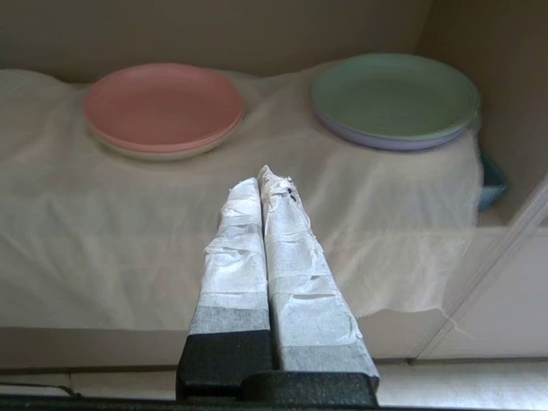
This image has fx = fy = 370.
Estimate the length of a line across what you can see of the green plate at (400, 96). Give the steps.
Actual size ≈ 19.2 cm
Edge pixels: (311, 93), (480, 100)
Apparent size = sqrt((480 - 311)^2 + (100 - 93)^2) = 169 px
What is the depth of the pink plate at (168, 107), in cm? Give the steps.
Actual size ≈ 19.0 cm
Edge pixels: (84, 107), (241, 107)
Apparent size = 241 - 84 = 157 px
Depth = focal length * actual size / apparent size = 370 * 19.0 / 157 = 44.8 cm
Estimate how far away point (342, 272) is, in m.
0.448
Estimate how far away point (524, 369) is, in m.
0.708
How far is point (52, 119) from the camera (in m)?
0.463
